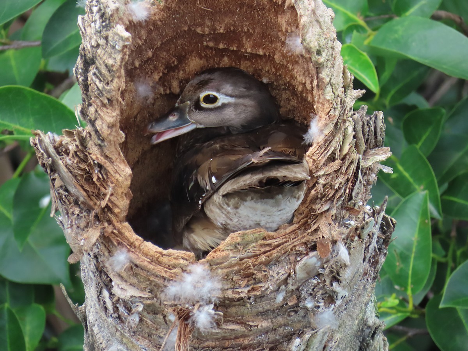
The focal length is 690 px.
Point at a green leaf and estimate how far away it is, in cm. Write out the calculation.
Location: (410, 243)
Endpoints: (406, 289), (415, 192)
Apparent span = √((415 − 406)² + (289 − 192)²) = 97 px
Real span ≈ 8.0 cm
Distance = focal length × real span ÷ apparent span = 690 × 8.0 ÷ 97 = 56.9 cm
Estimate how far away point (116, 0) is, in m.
0.451
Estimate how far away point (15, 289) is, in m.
0.621
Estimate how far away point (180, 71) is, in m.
0.573
